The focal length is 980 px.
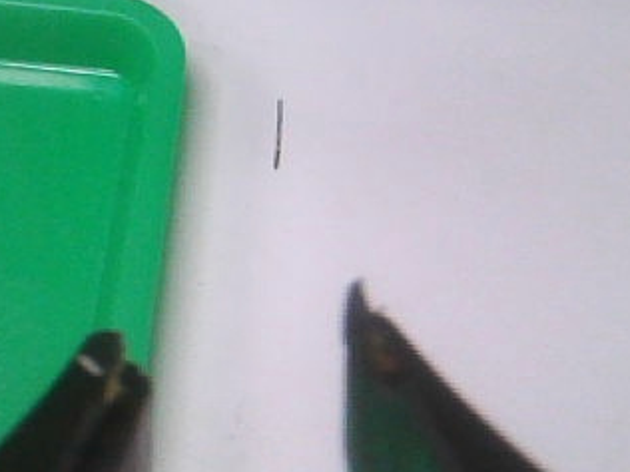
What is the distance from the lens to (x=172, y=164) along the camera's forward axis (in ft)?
1.267

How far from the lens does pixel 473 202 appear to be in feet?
1.409

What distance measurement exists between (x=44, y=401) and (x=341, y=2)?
409 millimetres

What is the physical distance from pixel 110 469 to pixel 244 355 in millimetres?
288

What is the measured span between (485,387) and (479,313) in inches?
1.19

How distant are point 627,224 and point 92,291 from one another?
0.226 m

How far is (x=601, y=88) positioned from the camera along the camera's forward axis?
0.472 metres

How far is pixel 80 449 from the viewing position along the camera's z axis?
85 millimetres

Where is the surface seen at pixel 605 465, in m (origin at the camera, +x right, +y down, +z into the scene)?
(0.103, 0.081, 0.379)

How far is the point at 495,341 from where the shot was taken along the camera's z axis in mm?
398

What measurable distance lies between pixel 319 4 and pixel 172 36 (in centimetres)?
9.2

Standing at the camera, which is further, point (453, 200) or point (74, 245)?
point (453, 200)

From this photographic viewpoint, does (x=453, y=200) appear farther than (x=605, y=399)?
Yes

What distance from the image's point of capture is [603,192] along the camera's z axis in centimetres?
44.1

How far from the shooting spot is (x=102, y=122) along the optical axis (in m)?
0.421

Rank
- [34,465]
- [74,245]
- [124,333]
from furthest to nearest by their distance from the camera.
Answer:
[74,245], [124,333], [34,465]

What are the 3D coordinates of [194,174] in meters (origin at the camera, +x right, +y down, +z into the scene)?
(-0.051, -0.026, 0.415)

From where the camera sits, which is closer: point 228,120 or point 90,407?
point 90,407

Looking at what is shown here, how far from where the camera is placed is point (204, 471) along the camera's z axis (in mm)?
355

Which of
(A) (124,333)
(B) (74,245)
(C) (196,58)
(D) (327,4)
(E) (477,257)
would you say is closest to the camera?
(A) (124,333)

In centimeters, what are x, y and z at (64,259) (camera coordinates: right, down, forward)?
(-9.9, 1.0, 38.6)

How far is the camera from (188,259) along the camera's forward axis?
0.394 metres

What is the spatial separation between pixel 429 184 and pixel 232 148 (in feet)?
0.285
